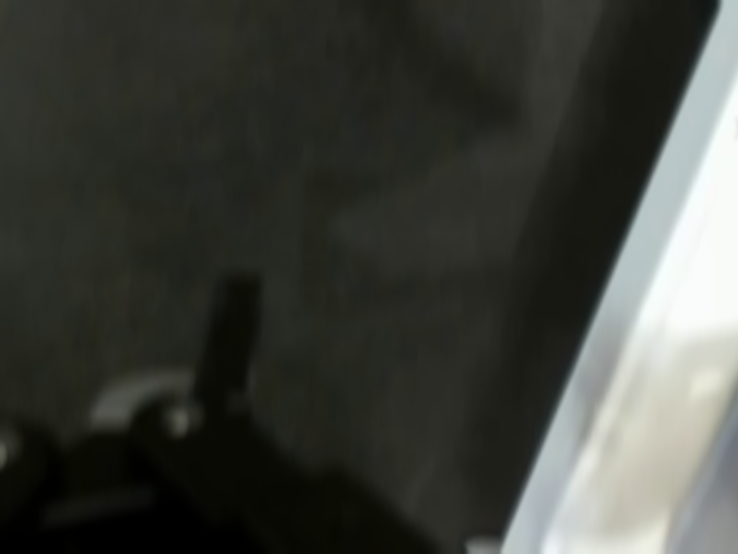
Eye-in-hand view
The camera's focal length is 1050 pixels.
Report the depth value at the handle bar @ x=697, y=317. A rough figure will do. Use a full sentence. From the lens, the handle bar @ x=697, y=317 is about 15 centimetres away.
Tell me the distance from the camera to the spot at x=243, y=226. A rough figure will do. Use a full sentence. The estimated depth of the spot at x=243, y=226 from the camera is 20 centimetres.
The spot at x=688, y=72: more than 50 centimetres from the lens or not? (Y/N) N
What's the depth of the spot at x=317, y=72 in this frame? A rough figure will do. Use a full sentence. Seen from the camera, the spot at x=317, y=72 lies at a depth of 19 centimetres.
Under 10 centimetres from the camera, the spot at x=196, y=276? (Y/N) N
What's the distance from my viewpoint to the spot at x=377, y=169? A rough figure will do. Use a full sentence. The distance from the camera to the spot at x=377, y=169 is 20 centimetres.
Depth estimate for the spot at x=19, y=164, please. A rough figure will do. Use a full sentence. Relative to the camera, the spot at x=19, y=164 sits at a depth of 19 centimetres.
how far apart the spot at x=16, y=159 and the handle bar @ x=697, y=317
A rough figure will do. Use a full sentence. Measured in 3D, the distance from the spot at x=16, y=159 to the handle bar @ x=697, y=317 is 12 centimetres.
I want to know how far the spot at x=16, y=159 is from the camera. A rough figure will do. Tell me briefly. The spot at x=16, y=159 is at a depth of 19 centimetres.
